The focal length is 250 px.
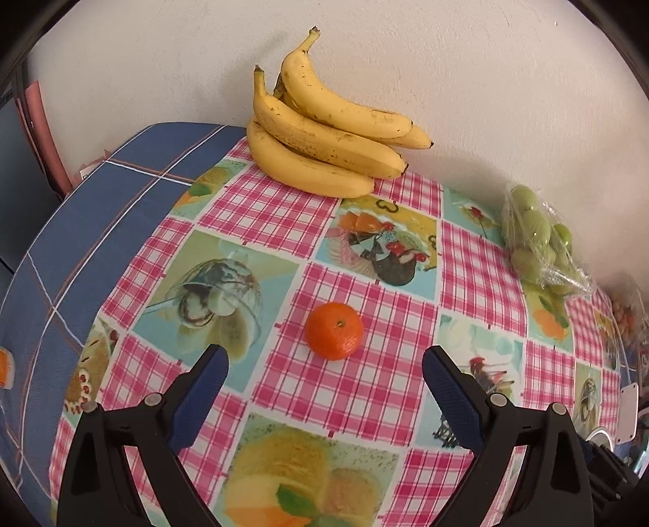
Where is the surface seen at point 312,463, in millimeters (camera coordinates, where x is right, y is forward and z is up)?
(-8, 137, -126)

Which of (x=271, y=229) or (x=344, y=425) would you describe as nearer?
(x=344, y=425)

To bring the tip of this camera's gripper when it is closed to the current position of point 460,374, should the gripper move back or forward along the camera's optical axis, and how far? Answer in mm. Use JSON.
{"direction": "back", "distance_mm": 48}

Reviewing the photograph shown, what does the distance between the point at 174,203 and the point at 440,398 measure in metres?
0.301

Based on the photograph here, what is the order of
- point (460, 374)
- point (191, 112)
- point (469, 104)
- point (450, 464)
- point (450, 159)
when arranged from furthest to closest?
point (191, 112), point (450, 159), point (469, 104), point (450, 464), point (460, 374)

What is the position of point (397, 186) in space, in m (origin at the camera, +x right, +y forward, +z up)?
(0.095, 0.293, 0.118)

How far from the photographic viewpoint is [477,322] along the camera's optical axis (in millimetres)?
203

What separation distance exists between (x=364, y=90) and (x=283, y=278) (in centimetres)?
25.9

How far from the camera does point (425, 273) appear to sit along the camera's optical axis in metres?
0.224

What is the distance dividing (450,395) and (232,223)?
0.748 ft

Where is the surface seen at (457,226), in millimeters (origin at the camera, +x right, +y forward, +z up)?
(165, 271, 64)

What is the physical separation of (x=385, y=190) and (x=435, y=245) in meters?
0.092

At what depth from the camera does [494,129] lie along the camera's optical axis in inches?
8.83

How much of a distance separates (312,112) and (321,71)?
102mm

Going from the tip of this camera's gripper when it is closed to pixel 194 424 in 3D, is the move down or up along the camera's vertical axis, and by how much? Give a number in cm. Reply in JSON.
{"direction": "down", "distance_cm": 1.8}

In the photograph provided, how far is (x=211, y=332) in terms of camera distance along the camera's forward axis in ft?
0.576

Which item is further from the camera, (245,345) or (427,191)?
(427,191)

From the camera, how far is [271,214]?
243 millimetres

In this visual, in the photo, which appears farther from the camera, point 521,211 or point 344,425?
point 521,211

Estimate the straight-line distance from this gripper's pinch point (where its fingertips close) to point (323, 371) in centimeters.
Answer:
5.4

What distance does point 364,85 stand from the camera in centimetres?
24.4

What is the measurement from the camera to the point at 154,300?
18.1cm

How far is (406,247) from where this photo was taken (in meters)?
0.238

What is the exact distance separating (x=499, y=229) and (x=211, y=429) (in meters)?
0.399

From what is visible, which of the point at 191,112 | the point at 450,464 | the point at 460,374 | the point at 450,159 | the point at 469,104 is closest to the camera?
the point at 460,374

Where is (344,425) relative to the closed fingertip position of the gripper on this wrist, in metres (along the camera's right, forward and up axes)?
(0.015, 0.022, -0.068)

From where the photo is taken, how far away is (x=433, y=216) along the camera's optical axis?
0.273 meters
